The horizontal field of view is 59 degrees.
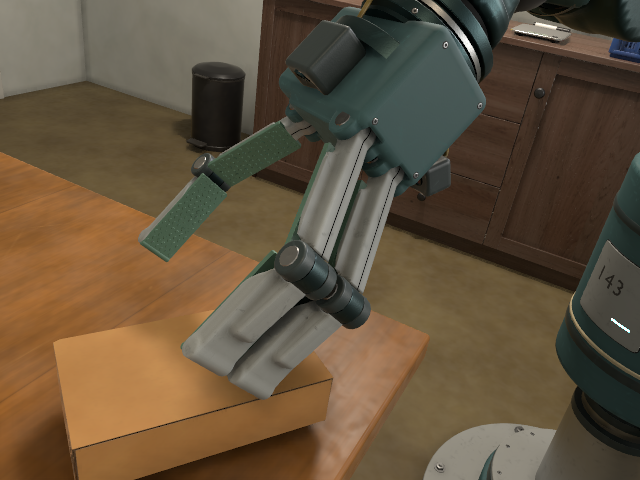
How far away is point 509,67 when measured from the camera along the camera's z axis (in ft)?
6.066

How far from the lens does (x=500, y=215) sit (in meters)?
2.055

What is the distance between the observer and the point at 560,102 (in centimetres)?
182.3

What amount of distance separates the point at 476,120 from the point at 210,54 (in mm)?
1569

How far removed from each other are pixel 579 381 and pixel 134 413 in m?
0.769

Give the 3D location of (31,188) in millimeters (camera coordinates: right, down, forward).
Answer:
(-327, -58, 646)

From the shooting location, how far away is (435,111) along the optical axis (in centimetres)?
32.3

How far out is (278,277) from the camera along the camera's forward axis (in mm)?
280

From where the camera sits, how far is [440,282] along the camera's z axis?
78.76 inches

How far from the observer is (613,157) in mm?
1811

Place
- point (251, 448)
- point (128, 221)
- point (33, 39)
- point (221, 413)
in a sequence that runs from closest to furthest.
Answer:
1. point (221, 413)
2. point (251, 448)
3. point (128, 221)
4. point (33, 39)

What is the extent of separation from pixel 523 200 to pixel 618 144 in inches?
13.67

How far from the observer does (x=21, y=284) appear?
49.5cm

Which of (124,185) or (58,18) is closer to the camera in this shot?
(124,185)

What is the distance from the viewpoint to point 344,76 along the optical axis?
0.329m

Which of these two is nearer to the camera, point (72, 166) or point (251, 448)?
point (251, 448)

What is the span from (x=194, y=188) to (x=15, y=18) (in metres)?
3.116

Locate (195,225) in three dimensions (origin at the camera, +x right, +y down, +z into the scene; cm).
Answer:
(-9.2, -1.1, 42.2)

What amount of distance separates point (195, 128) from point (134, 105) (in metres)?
0.661

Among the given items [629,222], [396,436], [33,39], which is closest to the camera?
[629,222]

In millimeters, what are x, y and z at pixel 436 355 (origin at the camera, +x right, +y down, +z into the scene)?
(338, 335, 1655)

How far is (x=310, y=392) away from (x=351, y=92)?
0.188 meters

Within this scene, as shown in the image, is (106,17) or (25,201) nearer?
(25,201)
